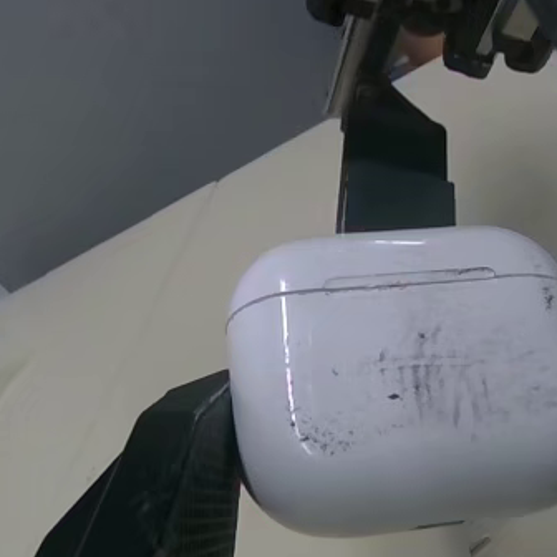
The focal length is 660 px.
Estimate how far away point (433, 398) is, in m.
0.083
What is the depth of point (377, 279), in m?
0.091
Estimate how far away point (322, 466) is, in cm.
8.0
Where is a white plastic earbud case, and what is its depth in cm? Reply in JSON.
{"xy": [415, 373], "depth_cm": 8.5}
